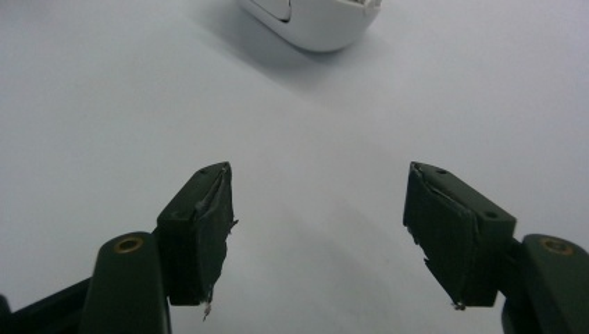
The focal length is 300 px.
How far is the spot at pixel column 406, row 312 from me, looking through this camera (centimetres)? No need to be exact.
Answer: 14 cm
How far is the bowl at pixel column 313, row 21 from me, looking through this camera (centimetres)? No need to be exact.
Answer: 19 cm
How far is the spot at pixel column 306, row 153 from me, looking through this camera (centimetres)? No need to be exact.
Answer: 19 cm
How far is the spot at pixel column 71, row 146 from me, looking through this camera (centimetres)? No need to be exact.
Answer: 19 cm
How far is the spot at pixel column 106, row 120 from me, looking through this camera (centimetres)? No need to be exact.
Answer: 20 cm
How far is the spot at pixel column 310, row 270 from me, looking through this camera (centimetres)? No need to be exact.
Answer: 15 cm
